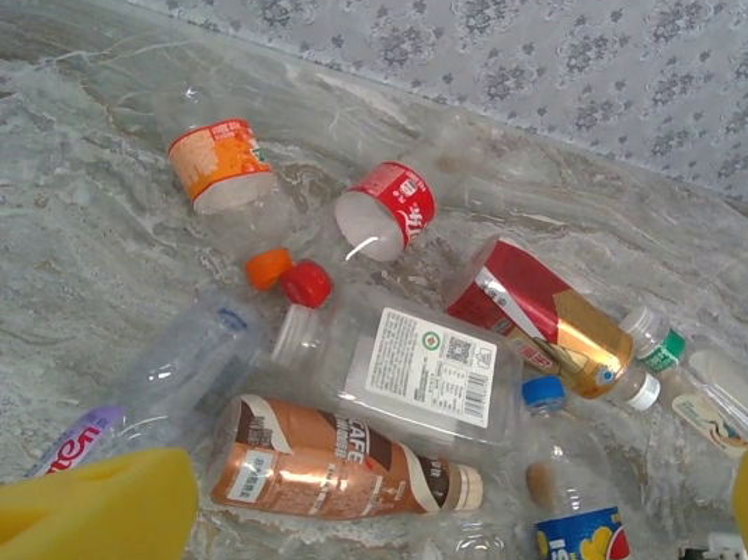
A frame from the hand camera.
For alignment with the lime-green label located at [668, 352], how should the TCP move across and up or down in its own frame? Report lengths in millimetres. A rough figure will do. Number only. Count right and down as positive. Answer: 177, 192
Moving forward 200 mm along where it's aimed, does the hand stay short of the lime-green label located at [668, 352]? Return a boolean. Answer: true
